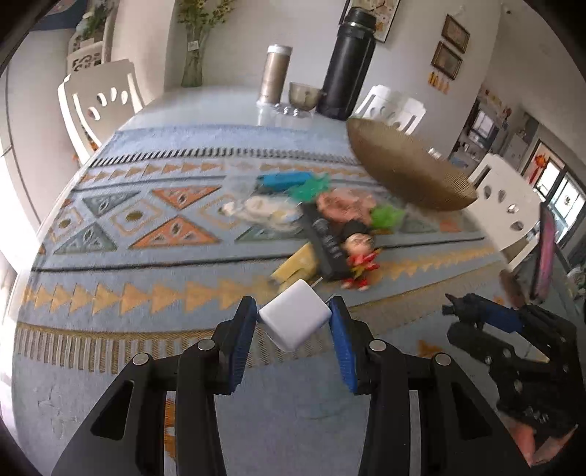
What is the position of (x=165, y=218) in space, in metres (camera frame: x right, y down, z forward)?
(-0.121, -0.025, 0.193)

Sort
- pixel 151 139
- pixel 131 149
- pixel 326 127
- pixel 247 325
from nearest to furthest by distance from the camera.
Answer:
pixel 247 325, pixel 131 149, pixel 151 139, pixel 326 127

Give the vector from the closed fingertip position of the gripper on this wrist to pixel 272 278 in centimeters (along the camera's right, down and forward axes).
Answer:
(-1.4, -0.8, 4.6)

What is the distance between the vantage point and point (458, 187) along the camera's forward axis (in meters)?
0.333

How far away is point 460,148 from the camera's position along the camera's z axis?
9.411 feet

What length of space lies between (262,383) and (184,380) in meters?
0.078

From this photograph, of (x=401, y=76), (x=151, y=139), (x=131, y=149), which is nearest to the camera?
(x=131, y=149)

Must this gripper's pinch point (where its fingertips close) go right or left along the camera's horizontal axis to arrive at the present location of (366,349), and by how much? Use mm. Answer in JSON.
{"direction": "right", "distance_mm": 29}

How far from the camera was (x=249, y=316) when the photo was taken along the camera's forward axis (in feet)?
0.333

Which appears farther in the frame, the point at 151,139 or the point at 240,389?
the point at 151,139

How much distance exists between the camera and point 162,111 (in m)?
0.414

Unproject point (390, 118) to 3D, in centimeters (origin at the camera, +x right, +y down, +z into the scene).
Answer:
(41.5, -52.3, 75.9)

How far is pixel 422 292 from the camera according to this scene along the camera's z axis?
7.85 inches

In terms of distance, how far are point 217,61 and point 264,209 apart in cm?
90.6

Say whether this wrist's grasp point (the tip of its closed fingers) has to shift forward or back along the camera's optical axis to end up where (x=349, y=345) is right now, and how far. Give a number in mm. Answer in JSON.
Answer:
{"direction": "back", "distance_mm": 53}

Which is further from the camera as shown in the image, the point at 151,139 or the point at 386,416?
the point at 151,139

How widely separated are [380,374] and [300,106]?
68.7 cm

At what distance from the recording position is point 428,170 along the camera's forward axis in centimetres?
39.0

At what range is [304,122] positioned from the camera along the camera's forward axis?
1.628ft

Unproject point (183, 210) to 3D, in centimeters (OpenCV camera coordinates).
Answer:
(-10.7, -3.4, 20.6)

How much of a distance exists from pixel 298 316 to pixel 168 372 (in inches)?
2.51

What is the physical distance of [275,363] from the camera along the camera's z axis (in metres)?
0.131

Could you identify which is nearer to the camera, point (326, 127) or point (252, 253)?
point (252, 253)

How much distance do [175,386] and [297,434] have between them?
0.285ft

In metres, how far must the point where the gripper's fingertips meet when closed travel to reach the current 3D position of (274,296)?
0.038

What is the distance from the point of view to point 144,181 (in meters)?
0.224

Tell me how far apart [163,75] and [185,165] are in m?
0.666
